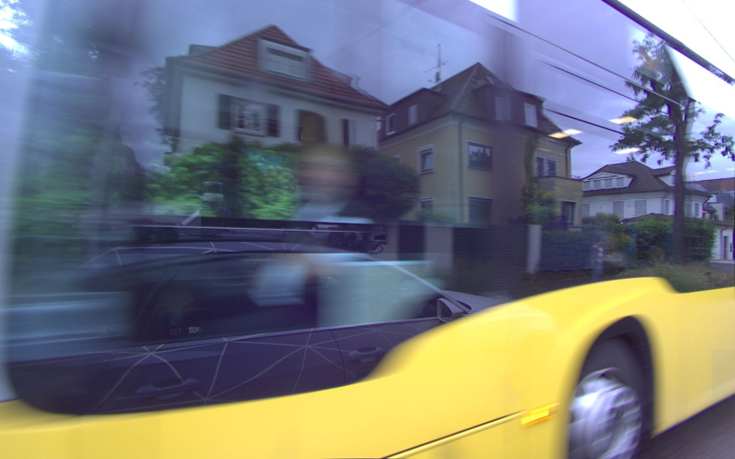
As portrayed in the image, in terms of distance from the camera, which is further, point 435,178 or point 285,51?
point 435,178

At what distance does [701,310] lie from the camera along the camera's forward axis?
8.89 feet

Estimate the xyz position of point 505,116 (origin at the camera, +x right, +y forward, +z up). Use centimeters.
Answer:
(58, 162, 48)

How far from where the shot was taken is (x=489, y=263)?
5.01ft

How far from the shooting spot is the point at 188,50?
1102mm

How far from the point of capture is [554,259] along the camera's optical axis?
232 cm

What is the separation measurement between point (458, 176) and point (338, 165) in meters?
0.53

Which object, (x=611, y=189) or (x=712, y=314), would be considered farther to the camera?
(x=611, y=189)

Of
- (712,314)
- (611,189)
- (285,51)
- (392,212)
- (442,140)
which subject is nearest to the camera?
(285,51)

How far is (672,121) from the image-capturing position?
2477 millimetres

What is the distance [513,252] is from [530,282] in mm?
790

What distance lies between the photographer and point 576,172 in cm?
561

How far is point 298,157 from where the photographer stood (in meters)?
1.64

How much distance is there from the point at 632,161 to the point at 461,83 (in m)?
5.95

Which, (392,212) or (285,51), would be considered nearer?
(285,51)

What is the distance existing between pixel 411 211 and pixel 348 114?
553 millimetres

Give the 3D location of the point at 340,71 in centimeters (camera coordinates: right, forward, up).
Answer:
(-10, 127, 52)

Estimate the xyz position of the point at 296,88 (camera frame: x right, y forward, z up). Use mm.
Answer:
(-217, 1106, 407)

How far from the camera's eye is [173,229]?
1.08m

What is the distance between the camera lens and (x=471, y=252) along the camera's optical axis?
142 cm

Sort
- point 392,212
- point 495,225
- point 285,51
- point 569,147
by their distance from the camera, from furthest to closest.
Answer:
point 569,147 → point 392,212 → point 495,225 → point 285,51

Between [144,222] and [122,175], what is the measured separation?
2.40 m

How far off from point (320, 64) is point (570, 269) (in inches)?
71.5
